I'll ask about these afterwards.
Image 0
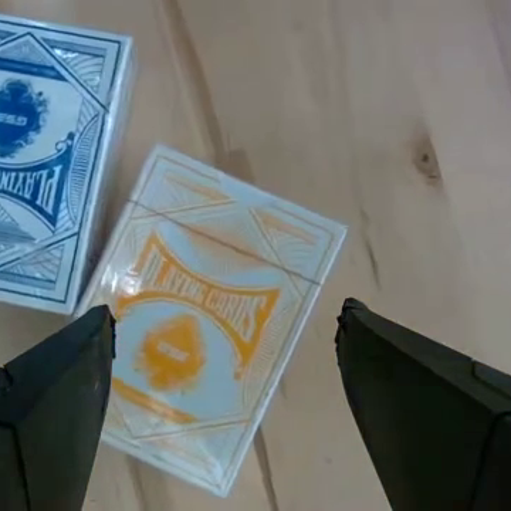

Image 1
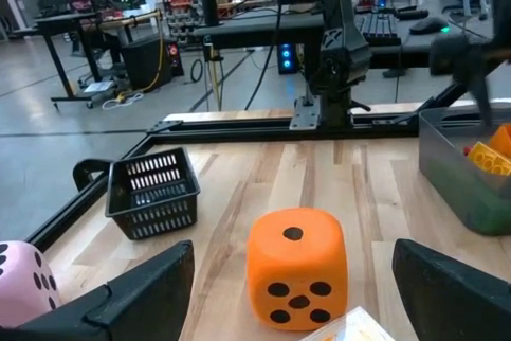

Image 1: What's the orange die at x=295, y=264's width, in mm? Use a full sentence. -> Width-wise, the orange die at x=295, y=264 comes in at 79 mm.
